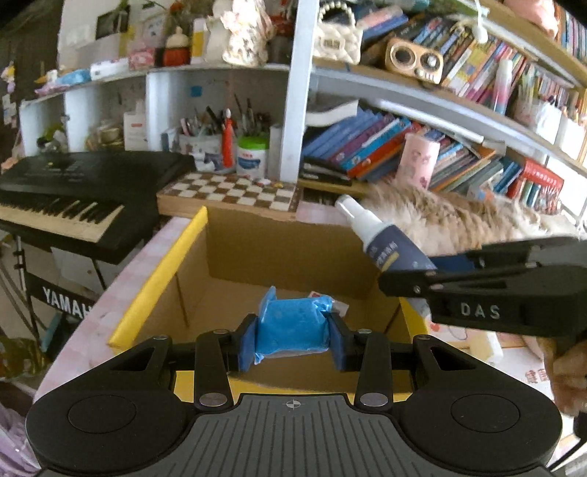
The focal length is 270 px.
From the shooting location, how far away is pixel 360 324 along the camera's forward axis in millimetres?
342

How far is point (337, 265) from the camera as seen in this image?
1.137 feet

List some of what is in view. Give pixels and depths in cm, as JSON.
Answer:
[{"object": "blue crinkly packet", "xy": [292, 324], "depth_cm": 13.2}, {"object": "open yellow cardboard box", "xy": [161, 282], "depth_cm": 22.4}, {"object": "black keyboard", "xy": [69, 190], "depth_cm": 50.9}]

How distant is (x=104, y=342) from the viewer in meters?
0.263

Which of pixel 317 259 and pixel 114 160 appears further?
pixel 114 160

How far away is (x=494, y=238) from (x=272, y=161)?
536 mm

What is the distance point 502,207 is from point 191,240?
2.187 ft

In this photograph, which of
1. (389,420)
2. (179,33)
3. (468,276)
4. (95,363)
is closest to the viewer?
(389,420)

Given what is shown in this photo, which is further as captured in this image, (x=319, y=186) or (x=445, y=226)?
(x=319, y=186)

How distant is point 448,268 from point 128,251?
481 millimetres

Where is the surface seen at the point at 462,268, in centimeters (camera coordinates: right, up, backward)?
(11.7, -1.0, -16.7)

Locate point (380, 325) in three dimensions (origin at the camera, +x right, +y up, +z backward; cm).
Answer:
(9.8, -8.4, -30.1)

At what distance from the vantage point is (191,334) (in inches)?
11.88

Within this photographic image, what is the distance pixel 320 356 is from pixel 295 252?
0.426 feet

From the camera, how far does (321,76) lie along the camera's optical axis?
691 mm

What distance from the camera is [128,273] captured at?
1.200 feet

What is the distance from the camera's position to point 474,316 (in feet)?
0.343

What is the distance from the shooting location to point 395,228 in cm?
19.1
